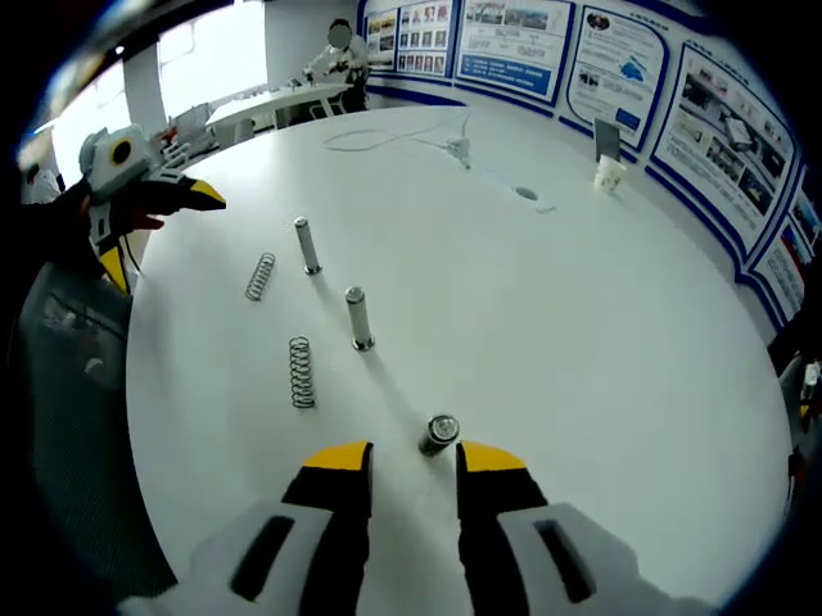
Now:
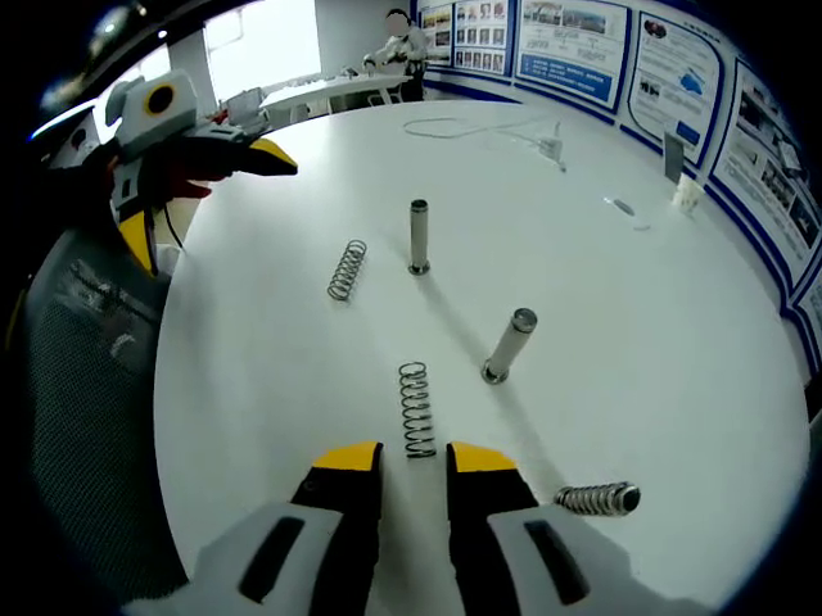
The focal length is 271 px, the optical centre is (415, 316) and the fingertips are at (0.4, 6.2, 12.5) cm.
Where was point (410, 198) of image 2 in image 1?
[325, 211]
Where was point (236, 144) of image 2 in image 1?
[181, 186]
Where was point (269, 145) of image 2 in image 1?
[204, 186]
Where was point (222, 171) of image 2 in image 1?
[172, 207]
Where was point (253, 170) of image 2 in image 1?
[194, 206]
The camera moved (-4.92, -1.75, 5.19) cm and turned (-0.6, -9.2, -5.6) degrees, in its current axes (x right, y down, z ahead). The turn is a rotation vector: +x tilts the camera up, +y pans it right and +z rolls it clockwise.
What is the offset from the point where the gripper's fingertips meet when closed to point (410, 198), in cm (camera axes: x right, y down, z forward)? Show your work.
In image 1: (325, 211)
Lens distortion: too large to triangulate
Depth by eye ~ 26.5 cm
Right of the camera ~ -0.6 cm
Down from the camera ~ -12.5 cm
From the fingertips = (right, down, depth) - fingertips = (-0.6, -12.5, 26.5) - (0.4, 6.2, 12.5) = (-1.0, -18.7, 14.0) cm
Between the fingers? no
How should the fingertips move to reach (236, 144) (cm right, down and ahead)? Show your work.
In image 1: (181, 186)
Lens distortion: too large to triangulate
Depth by eye ~ 14.4 cm
Right of the camera ~ -13.9 cm
Down from the camera ~ -13.5 cm
From the fingertips = (right, down, depth) - fingertips = (-13.9, -13.5, 14.4) - (0.4, 6.2, 12.5) = (-14.3, -19.7, 1.9) cm
Between the fingers? no
